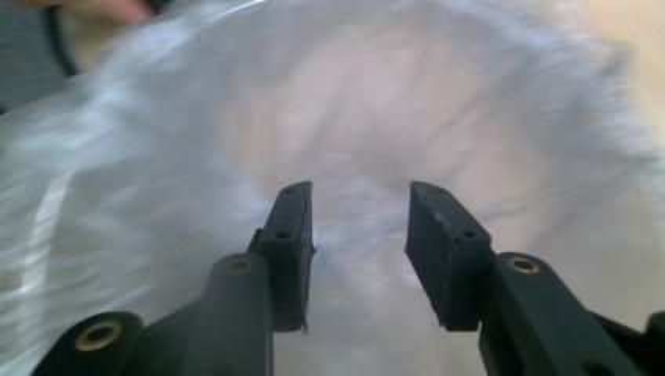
Point (226, 325) is it farther from camera than point (642, 57)?
(A) Yes
(B) No
(B) No
What's the length of the vector from point (359, 356) to point (226, 325)?
(A) 6 centimetres
(B) 3 centimetres
(C) 19 centimetres
(D) 11 centimetres
(C) 19 centimetres
Depth ordering question: point (554, 33) in front of point (143, 348) relative to the camera?
(A) No
(B) Yes
(A) No
Estimate the true distance between point (143, 348) and point (642, 57).
(A) 81 centimetres
(B) 39 centimetres
(C) 9 centimetres
(D) 19 centimetres
(B) 39 centimetres
